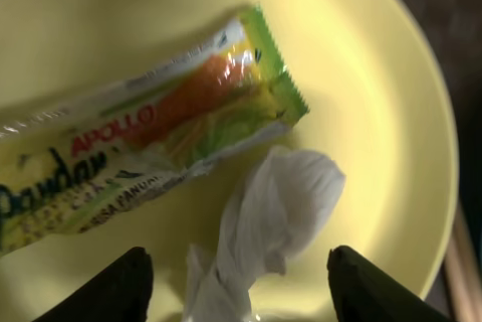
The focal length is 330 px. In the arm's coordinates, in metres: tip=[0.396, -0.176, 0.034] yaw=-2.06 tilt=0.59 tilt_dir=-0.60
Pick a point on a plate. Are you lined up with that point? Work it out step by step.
Plate: pixel (371, 88)
Where the gripper would land: (231, 255)
Gap right in the image ≈ 0.058 m
Gap up in the image ≈ 0.064 m
Image right, in the arm's axes = (cos(yaw), sin(yaw)) = (cos(-2.06), sin(-2.06)) = (-0.470, -0.883)
Image up, in the arm's axes = (-sin(yaw), cos(yaw)) = (0.883, -0.470)
Move = gap right × image right + gap up × image up = 0.058 × (-0.470, -0.883) + 0.064 × (0.883, -0.470) = (0.029, -0.081) m
Target = tip + move = (0.396, -0.176) + (0.029, -0.081) = (0.425, -0.257) m
Length of the move = √(0.029² + (-0.081)²) = 0.086 m
Lined up (within 0.02 m)? 0.086 ≥ 0.02, so no
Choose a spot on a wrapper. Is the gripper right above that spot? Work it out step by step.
Wrapper: pixel (115, 138)
Where the gripper would land: (231, 255)
Gap right in the image ≈ -0.042 m
Gap up in the image ≈ 0.040 m
Image right, in the arm's axes = (cos(yaw), sin(yaw)) = (cos(-2.06), sin(-2.06)) = (-0.470, -0.883)
Image up, in the arm's axes = (-sin(yaw), cos(yaw)) = (0.883, -0.470)
Move = gap right × image right + gap up × image up = -0.042 × (-0.470, -0.883) + 0.040 × (0.883, -0.470) = (0.055, 0.018) m
Target = tip + move = (0.396, -0.176) + (0.055, 0.018) = (0.451, -0.158) m
Length of the move = √(0.055² + 0.018²) = 0.058 m
Lined up (within 0.02 m)? 0.058 ≥ 0.02, so no
